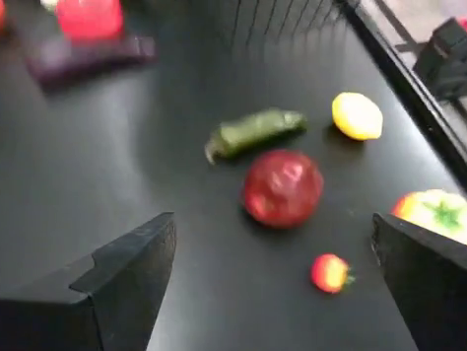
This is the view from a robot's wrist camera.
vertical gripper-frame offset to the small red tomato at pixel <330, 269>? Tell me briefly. About 13.3 cm down.
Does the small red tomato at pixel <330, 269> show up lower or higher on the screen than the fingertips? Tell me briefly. The small red tomato at pixel <330, 269> is lower in the photo.
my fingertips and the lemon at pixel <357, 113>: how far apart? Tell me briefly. approx 31.9 cm
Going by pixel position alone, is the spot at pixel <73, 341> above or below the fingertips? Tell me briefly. In the picture, the spot at pixel <73, 341> is below the fingertips.
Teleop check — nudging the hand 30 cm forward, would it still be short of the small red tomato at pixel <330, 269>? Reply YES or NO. NO.
